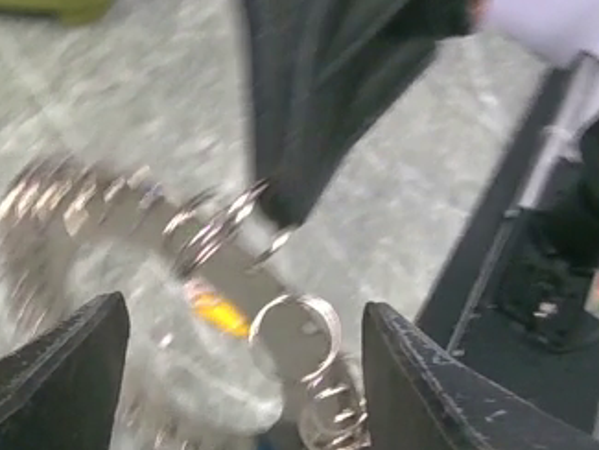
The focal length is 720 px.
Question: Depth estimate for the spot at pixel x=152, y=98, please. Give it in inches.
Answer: 22

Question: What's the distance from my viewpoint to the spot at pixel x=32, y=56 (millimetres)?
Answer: 554

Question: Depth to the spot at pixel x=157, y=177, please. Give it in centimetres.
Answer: 53

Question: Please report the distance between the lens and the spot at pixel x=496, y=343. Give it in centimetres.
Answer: 54

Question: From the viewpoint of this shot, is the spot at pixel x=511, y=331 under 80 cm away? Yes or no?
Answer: yes

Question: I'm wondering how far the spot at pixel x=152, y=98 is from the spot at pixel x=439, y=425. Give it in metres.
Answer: 0.52

